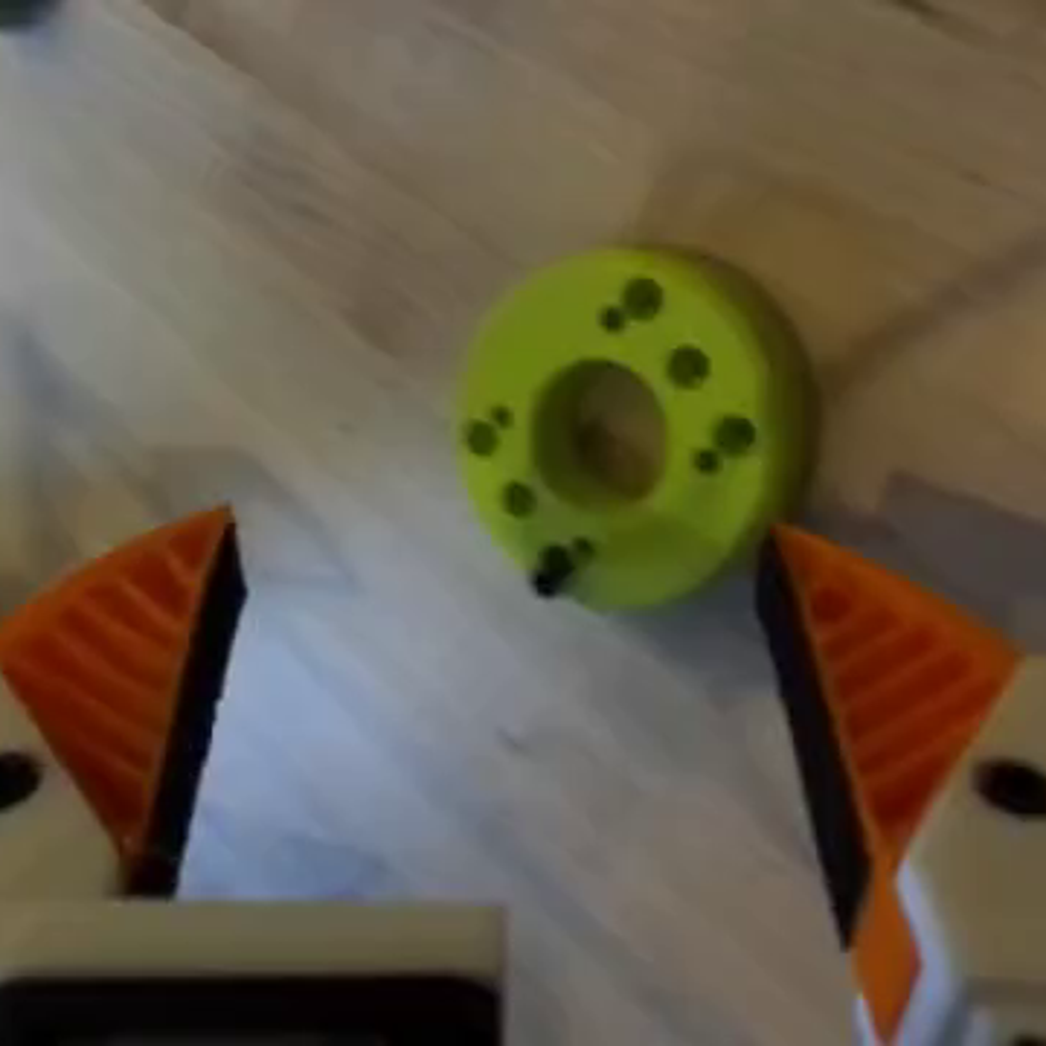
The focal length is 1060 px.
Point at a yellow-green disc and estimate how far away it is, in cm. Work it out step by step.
Location: (652, 315)
Endpoints: (494, 535), (769, 302)
Span in the image = √((769 - 494)² + (535 - 302)²) = 360 px
Actual span ≈ 8.9 cm
Distance from the camera = focal length · actual span / span in the image = 1060 · 8.9 / 360 = 26.2 cm
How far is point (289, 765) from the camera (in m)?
0.37
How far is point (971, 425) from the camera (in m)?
0.22
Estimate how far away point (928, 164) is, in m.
0.22
